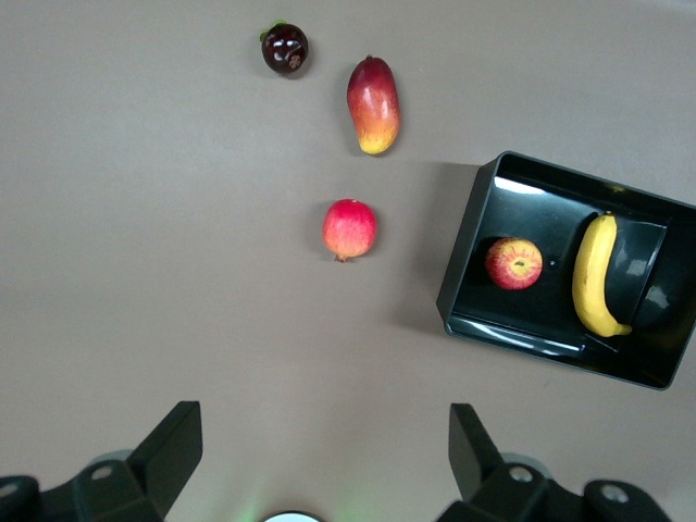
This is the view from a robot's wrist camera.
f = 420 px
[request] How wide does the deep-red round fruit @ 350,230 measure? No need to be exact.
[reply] 7 cm
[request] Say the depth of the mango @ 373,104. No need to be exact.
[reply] 54 cm.
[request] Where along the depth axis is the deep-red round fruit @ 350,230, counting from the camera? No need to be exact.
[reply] I'd say 55 cm.
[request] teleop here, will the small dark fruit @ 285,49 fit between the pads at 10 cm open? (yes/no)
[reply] yes
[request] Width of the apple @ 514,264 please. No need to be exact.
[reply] That'd be about 7 cm.
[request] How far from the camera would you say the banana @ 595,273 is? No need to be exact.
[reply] Close to 60 cm.
